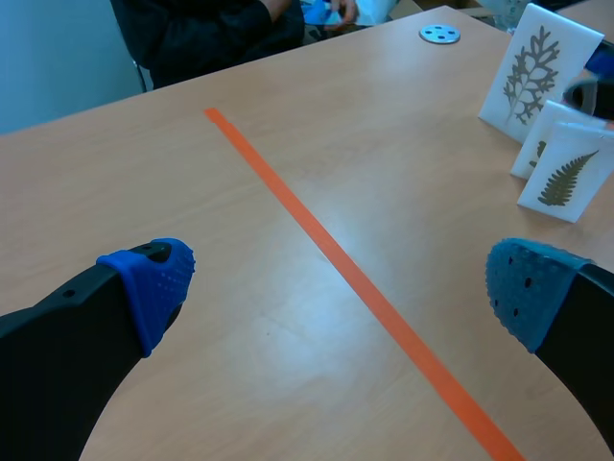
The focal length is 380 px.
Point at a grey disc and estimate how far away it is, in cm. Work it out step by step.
Location: (440, 36)
Opposite edges: (419, 34), (460, 34)
Size in pixels = 460 - 419 = 41 px
True size ≈ 7.1 cm
Depth = focal length * true size / size in pixels = 380 * 7.1 / 41 = 65.8 cm
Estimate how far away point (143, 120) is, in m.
0.51
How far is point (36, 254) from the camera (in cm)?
38.3
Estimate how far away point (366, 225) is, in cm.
40.5
